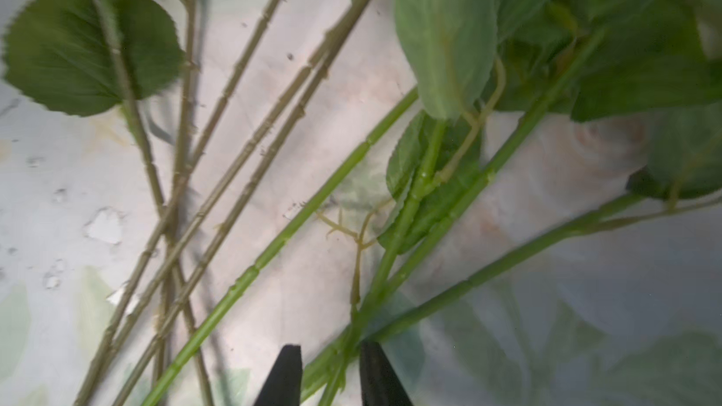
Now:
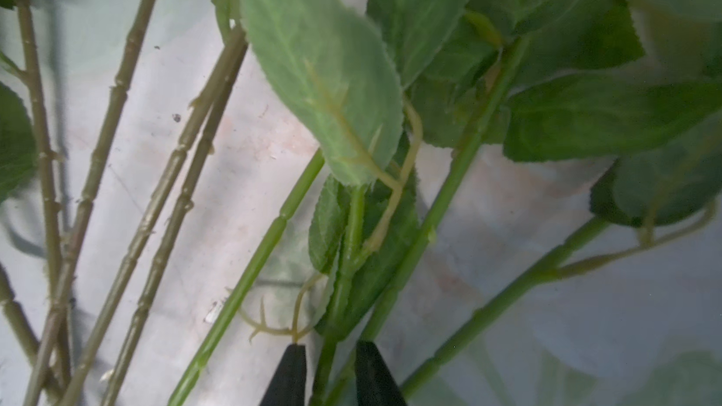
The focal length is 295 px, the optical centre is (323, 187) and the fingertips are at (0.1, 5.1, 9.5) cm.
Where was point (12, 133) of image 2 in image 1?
[166, 45]
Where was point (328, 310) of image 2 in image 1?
[396, 223]
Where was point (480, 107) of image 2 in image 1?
[550, 82]
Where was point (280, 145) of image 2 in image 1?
[369, 93]
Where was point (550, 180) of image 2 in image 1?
[594, 162]
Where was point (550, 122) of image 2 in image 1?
[616, 91]
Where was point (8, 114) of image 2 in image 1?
[164, 30]
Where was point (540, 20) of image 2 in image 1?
[614, 17]
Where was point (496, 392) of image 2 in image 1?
[514, 324]
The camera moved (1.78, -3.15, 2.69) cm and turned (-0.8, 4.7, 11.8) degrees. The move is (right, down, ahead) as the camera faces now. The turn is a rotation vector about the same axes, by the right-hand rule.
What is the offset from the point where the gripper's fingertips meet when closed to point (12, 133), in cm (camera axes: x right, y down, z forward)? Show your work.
In image 1: (166, 45)
Lens distortion: small
Without the rotation = (166, 45) rotated by (0.8, -4.7, -11.8) degrees = (104, 72)
Shift in x = 104 - 12 = 92 px
Pixels from centre = 104 - 323 = -219 px
Depth = (focal length * move right - pixels from centre * move ahead) / shift = (295 * 1.78 - (-219) * 2.69) / 92 = (525.1 - (-589.11)) / 92 = 1114.21 / 92 = 12.1 cm
Right of the camera = (x - centre x) * depth / focal length = (12 - 323) * 12.1 / 295 = -12.8 cm
Down from the camera = (y - centre y) * depth / focal length = (133 - 187) * 12.1 / 295 = -2.2 cm
Offset = (right, down, depth) - fingertips = (-12.8, -2.2, 12.1) - (0.1, 5.1, 9.5) = (-12.9, -7.3, 2.6) cm
Would the fingertips close on that exact spot? no
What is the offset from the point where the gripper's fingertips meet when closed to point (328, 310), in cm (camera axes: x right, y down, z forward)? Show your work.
In image 1: (396, 223)
Lens distortion: small
Without the rotation = (396, 223) rotated by (0.8, -4.7, -11.8) degrees = (376, 205)
Shift in y = 205 - 310 = -105 px
Pixels from centre = 205 - 187 = 18 px
Depth = (focal length * move down - pixels from centre * move ahead) / shift = (295 * (-3.15) - 18 * 2.69) / (-105) = (-929.25 - 48.42) / (-105) = -977.67 / (-105) = 9.3 cm
Right of the camera ~ 0.2 cm
Down from the camera ~ 3.6 cm
Offset = (right, down, depth) - fingertips = (0.2, 3.6, 9.3) - (0.1, 5.1, 9.5) = (0.1, -1.5, -0.2) cm
Would the fingertips close on that exact spot? maybe
